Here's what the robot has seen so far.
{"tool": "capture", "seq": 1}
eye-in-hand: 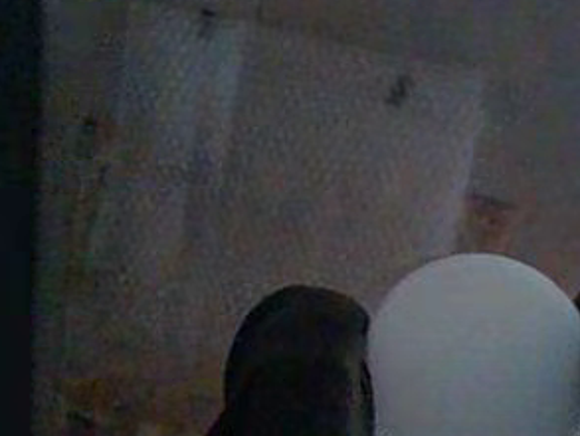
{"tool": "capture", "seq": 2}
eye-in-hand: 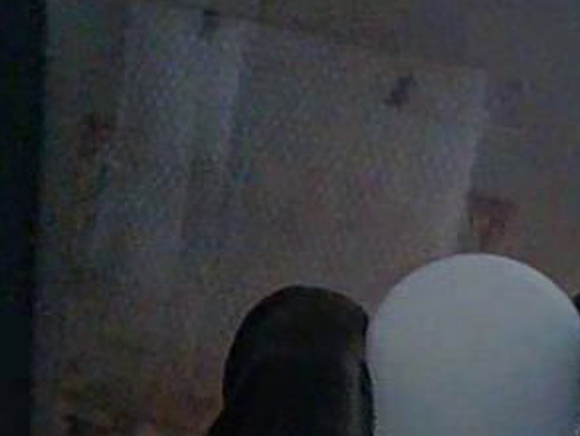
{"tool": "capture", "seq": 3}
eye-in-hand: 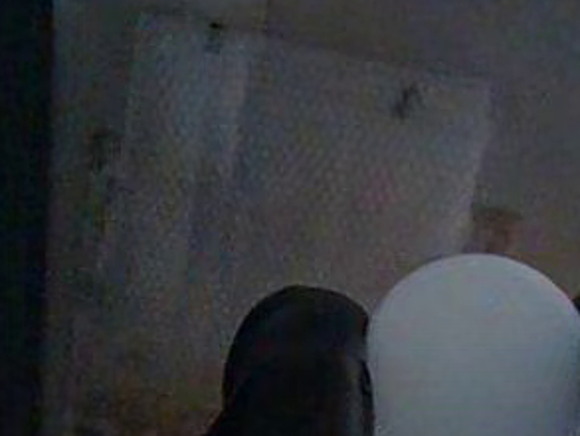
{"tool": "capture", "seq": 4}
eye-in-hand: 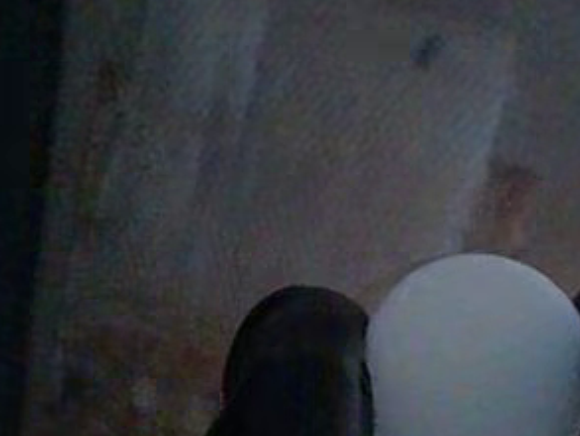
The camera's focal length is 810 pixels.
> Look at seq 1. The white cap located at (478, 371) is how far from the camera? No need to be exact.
91 millimeters.
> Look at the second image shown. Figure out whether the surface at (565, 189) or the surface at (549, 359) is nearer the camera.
The surface at (549, 359) is in front.
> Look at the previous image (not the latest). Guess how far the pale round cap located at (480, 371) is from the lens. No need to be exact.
About 93 millimeters.
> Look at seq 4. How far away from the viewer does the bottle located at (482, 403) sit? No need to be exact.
It's roughly 90 millimeters from the lens.
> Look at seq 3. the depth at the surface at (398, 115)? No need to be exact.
Looks like 641 millimeters.
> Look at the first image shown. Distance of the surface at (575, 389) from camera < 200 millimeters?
Yes.
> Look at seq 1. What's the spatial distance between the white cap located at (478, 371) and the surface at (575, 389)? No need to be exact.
Straight line: 12 millimeters.
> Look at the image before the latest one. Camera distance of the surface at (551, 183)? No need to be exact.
604 millimeters from the camera.
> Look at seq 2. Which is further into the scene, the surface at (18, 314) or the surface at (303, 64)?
The surface at (18, 314) sits farther back.
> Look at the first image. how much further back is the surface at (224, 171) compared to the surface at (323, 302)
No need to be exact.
Close to 600 millimeters.
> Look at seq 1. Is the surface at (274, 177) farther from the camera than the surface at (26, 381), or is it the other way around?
The surface at (26, 381) is more distant.
